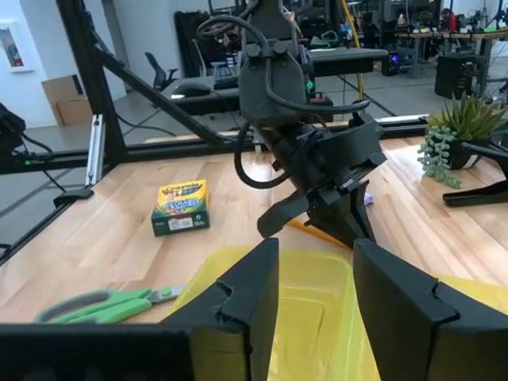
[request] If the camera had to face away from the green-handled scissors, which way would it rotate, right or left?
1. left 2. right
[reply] 2
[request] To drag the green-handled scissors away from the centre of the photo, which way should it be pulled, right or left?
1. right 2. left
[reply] 2
